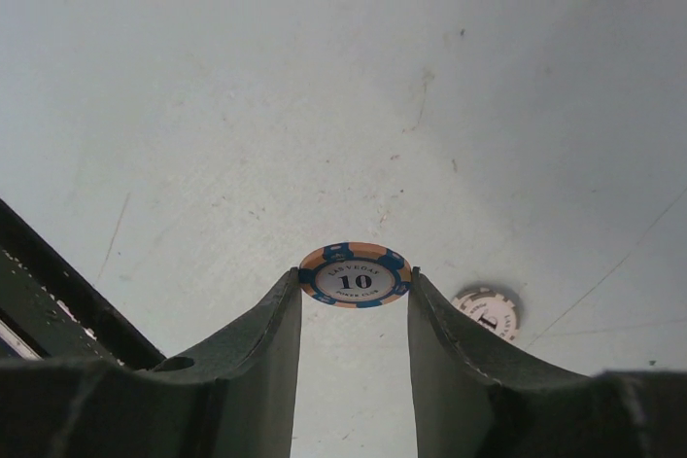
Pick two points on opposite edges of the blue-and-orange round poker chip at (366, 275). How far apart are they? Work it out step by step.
Physical span ≈ 3.8 cm
Endpoints: (298, 275), (410, 275)
Span in pixels = 410 - 298 = 112 px
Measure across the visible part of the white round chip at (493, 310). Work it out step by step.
Physical span ≈ 4.0 cm
Endpoints: (464, 291), (517, 326)
Span in pixels = sqrt((517 - 464)^2 + (326 - 291)^2) = 64 px
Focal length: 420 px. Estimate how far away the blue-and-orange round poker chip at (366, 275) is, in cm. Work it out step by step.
Distance = focal length * physical span / span in pixels = 420 * 3.8 / 112 = 14.2 cm
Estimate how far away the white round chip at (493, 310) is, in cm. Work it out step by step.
Distance = focal length * physical span / span in pixels = 420 * 4.0 / 64 = 26.2 cm
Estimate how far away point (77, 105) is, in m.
0.276
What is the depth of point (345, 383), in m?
0.297
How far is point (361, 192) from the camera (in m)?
0.269
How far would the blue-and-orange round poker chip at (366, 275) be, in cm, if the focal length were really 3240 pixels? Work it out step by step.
Distance = focal length * physical span / span in pixels = 3240 * 3.8 / 112 = 109.9 cm
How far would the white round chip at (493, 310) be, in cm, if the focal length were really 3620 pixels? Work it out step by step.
Distance = focal length * physical span / span in pixels = 3620 * 4.0 / 64 = 226.2 cm
